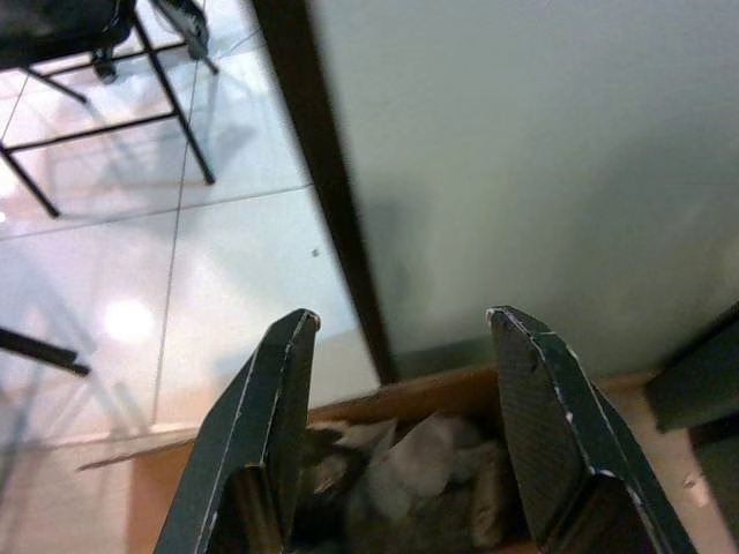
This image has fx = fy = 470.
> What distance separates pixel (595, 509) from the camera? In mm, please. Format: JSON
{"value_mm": 67}
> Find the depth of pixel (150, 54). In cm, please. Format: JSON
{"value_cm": 87.8}
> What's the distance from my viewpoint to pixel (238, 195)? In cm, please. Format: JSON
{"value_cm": 103.8}
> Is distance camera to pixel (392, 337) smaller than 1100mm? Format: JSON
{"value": true}
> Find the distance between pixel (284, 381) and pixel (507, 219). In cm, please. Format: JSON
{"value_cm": 29.9}
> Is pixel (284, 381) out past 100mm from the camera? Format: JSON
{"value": false}
